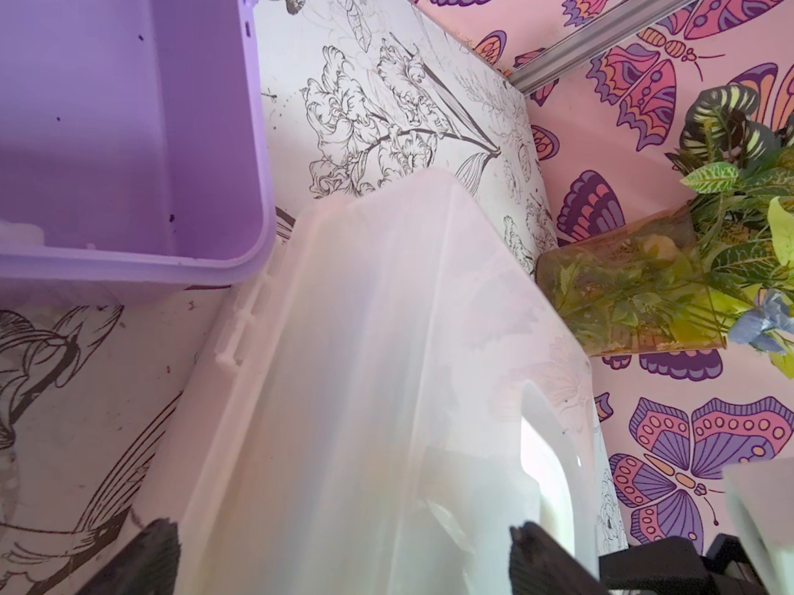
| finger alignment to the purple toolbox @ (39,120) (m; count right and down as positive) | [-0.124, -0.081] |
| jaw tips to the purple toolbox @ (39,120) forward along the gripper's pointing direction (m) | 0.117 |
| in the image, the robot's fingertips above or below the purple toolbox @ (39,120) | below |
